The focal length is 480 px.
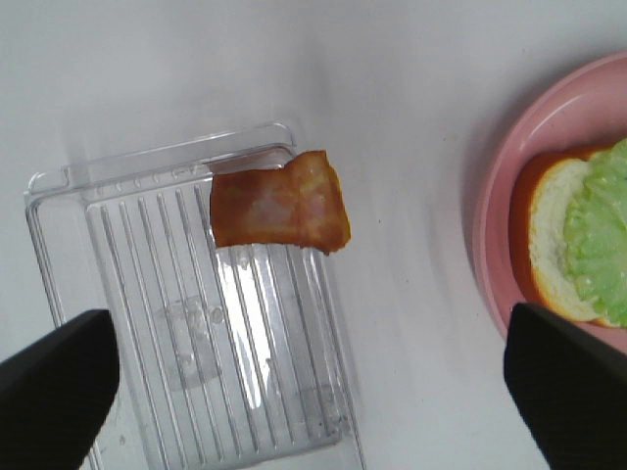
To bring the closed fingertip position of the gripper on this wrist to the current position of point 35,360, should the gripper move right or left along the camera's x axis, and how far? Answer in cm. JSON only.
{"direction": "left", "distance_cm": 5.1}

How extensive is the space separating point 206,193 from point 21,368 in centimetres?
20.1

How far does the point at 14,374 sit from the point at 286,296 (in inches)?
8.18

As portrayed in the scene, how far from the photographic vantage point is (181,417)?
11.43 inches

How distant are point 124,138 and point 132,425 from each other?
16.9 cm

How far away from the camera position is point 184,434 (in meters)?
0.291

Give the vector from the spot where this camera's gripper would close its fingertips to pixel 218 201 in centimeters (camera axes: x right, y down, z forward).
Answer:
(-5.3, -3.9, 15.7)

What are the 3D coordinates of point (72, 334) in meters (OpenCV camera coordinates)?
(-0.049, 0.025, 0.101)

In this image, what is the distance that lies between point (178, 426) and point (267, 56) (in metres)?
0.225

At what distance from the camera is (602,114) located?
0.950 feet

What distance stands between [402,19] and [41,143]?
0.721 feet

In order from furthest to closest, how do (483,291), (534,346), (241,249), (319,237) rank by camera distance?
(241,249), (483,291), (319,237), (534,346)

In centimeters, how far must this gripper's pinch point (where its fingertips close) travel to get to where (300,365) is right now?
18.1

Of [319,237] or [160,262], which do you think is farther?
[160,262]

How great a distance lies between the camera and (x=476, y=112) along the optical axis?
290 mm

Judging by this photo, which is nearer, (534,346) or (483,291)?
(534,346)

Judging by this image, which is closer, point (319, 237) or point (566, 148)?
point (319, 237)

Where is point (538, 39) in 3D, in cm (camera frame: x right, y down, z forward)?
(13.5, -10.3, 29.0)

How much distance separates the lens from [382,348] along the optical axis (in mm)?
294

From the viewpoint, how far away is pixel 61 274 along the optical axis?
0.282 metres

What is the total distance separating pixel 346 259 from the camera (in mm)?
291

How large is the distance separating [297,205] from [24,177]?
163 millimetres

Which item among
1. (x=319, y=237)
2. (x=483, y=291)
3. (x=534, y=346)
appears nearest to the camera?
(x=534, y=346)

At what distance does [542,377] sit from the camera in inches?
4.15

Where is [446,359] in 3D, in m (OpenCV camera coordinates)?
(0.082, 0.089, 0.296)

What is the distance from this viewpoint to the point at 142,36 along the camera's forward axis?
279 millimetres

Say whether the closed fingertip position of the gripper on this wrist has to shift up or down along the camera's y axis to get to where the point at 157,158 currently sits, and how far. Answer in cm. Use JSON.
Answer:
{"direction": "up", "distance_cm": 5.9}
